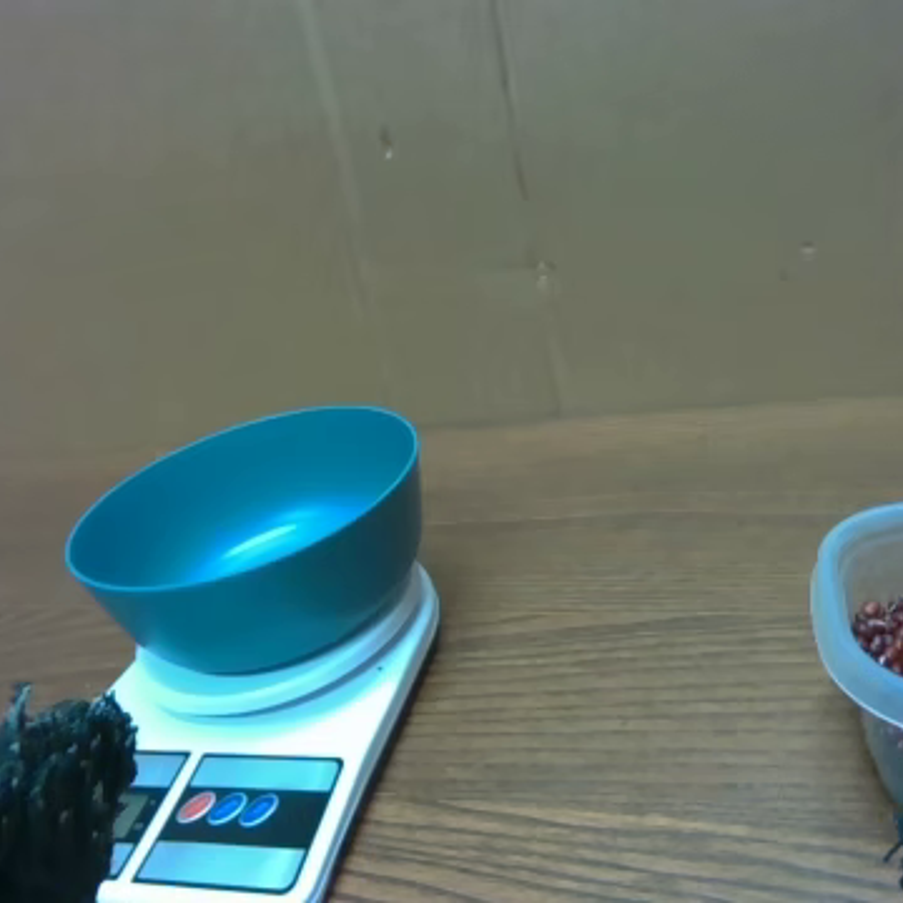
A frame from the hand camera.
- the white scale @ <262, 743> L/R of the jaws: Left.
- lateral correction for the bowl @ <254, 578>: Left.
- fingers to the bowl @ <254, 578> forward along the gripper's pointing direction: 20 centimetres.
